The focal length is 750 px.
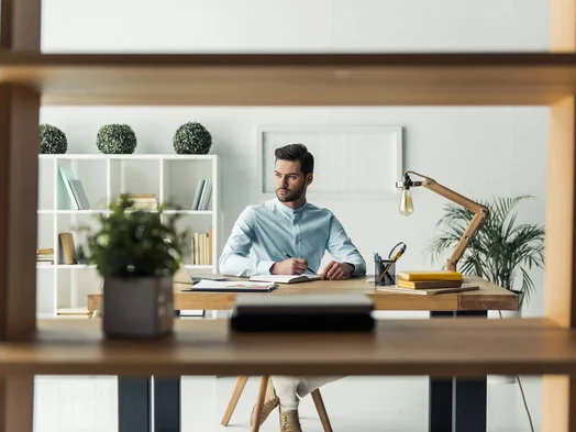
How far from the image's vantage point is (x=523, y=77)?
3.73 feet

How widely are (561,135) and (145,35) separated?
16.3ft

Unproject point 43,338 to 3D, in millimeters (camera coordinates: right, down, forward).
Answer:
(-390, 194, 1201)

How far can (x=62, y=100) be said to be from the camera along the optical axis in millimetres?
1427

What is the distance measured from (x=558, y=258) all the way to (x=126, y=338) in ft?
2.51

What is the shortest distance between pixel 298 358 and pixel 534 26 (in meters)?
5.39

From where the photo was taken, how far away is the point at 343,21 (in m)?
5.80

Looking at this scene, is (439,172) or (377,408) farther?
(439,172)

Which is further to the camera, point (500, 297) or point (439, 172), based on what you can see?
point (439, 172)

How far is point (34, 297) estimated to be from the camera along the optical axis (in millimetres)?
1319

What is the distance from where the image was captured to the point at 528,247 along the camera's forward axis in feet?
18.7

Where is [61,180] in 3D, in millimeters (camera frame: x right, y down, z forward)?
(-1679, -260, 5575)

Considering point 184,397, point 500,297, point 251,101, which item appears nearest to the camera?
point 251,101

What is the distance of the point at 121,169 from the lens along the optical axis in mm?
5762

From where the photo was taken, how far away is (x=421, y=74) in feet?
3.62

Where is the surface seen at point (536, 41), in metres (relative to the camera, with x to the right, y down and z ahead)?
(1.93, -1.36, 5.77)

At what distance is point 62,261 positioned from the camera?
18.5 ft

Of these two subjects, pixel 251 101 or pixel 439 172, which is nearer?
pixel 251 101

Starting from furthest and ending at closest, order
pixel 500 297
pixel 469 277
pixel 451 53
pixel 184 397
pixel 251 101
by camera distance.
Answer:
pixel 184 397 > pixel 469 277 > pixel 500 297 > pixel 251 101 > pixel 451 53

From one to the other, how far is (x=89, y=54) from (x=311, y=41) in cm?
491

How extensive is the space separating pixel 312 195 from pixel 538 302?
1935 millimetres

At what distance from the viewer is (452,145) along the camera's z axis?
227 inches

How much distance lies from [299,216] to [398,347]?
132 inches
